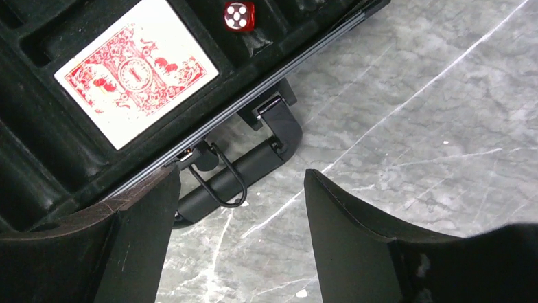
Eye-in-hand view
Q1. Advance the TCP 4.4 cm along its approach direction: would it remain short of the red dice at pixel (239, 10)?
A: No
B: Yes
A1. B

